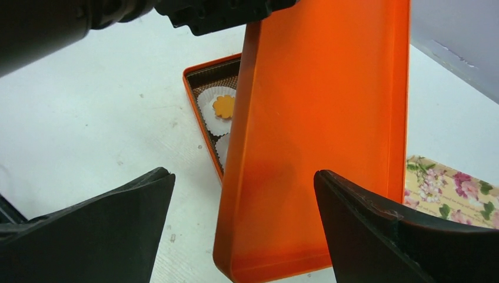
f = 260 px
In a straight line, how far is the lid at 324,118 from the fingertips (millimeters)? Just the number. 85
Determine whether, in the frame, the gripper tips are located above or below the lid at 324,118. below
